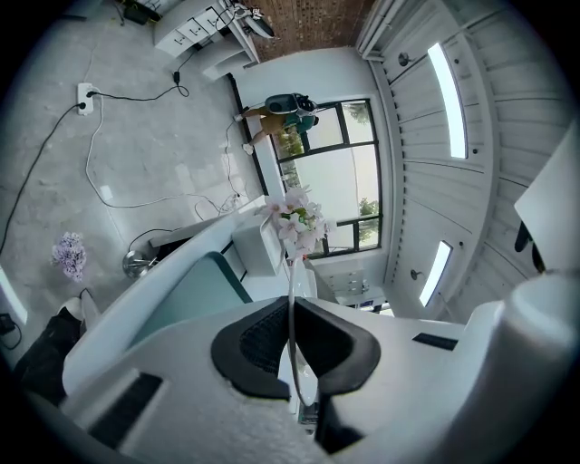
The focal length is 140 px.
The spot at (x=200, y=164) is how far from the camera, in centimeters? About 115.1 centimeters
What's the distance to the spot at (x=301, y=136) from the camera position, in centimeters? About 245.1 centimeters
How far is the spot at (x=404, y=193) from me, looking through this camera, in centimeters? About 232.4 centimeters
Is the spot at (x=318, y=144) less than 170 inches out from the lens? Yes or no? Yes
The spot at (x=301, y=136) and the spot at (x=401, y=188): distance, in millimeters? About 2351 millimeters
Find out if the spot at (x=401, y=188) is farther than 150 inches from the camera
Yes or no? No
